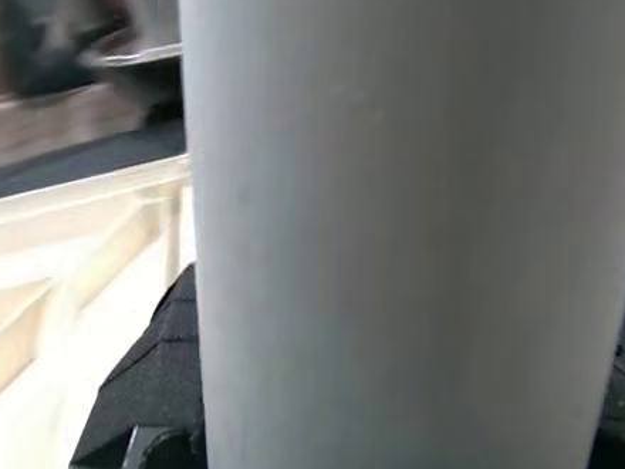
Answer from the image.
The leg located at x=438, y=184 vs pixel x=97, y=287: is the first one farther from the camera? no
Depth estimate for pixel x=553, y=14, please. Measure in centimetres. ~4.0 centimetres
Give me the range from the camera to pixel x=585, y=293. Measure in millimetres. ~51 millimetres
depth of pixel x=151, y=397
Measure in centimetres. ~6.7 centimetres
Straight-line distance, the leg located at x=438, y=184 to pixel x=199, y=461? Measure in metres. ~0.041 metres
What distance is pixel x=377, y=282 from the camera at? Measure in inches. ~1.9 inches
